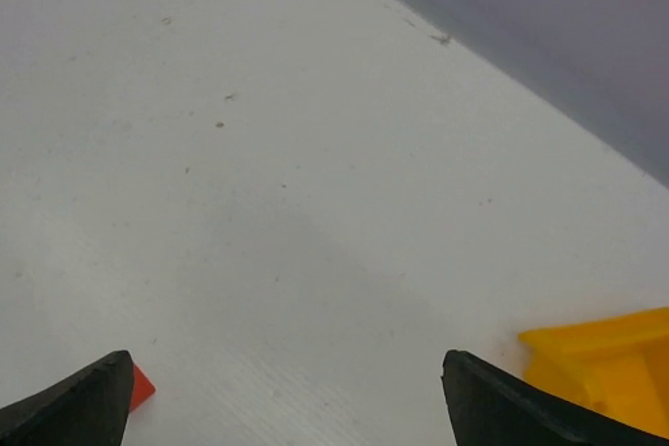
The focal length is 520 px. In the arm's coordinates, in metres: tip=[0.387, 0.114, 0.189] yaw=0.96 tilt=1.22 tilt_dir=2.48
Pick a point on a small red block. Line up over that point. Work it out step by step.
Small red block: pixel (144, 388)
Where the gripper would land: (255, 416)
Gap right in the image: about -0.071 m
Gap up in the image: about 0.016 m
Image right, in the arm's axes = (cos(yaw), sin(yaw)) = (cos(0.96), sin(0.96)) = (0.574, 0.819)
Image up, in the arm's axes = (-sin(yaw), cos(yaw)) = (-0.819, 0.574)
Move = gap right * image right + gap up * image up = -0.071 * (0.574, 0.819) + 0.016 * (-0.819, 0.574) = (-0.054, -0.049) m
New position = tip + move = (0.387, 0.114) + (-0.054, -0.049) = (0.333, 0.065) m
Distance to move = sqrt((-0.054)^2 + (-0.049)^2) = 0.073 m
Lined up before the move (within 0.02 m)? 0.073 >= 0.02, so no
